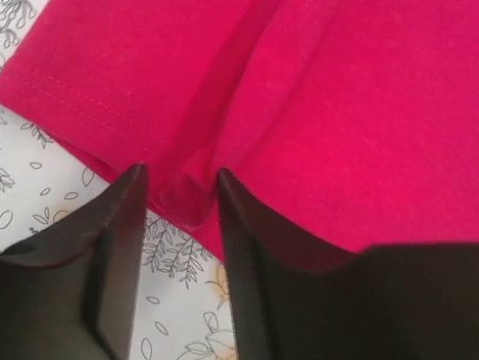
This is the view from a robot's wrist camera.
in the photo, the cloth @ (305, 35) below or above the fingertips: Above.
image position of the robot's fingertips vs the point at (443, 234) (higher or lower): Higher.
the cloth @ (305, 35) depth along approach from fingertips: 5.0 cm.
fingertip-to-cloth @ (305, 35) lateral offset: Right 5.1 cm.
